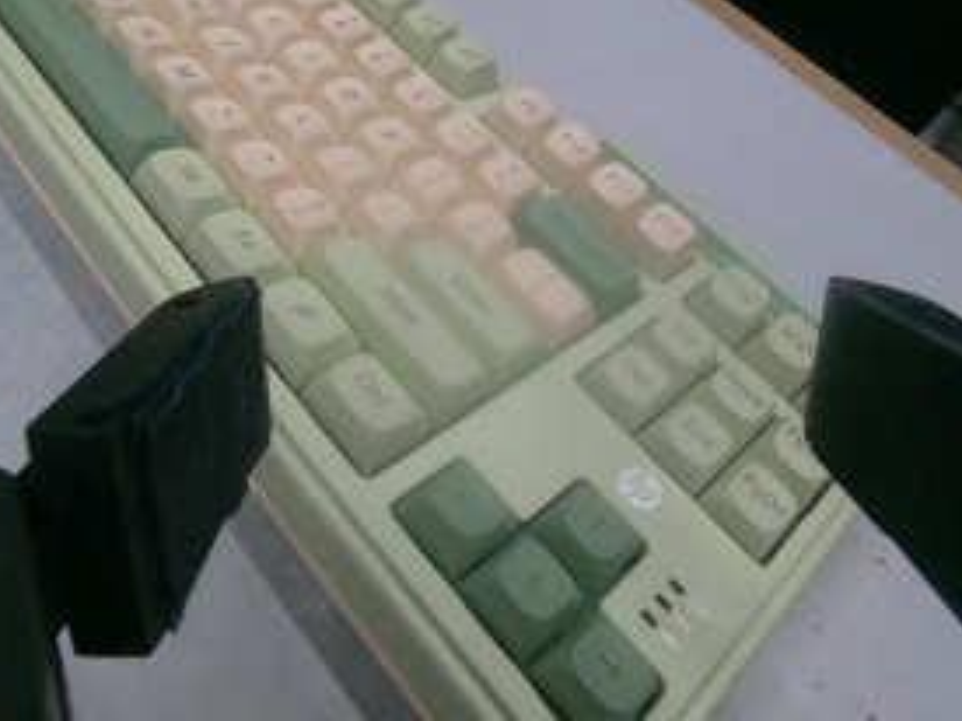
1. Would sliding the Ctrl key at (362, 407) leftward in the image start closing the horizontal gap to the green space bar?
Yes.
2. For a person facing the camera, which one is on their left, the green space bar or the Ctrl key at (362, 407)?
The Ctrl key.
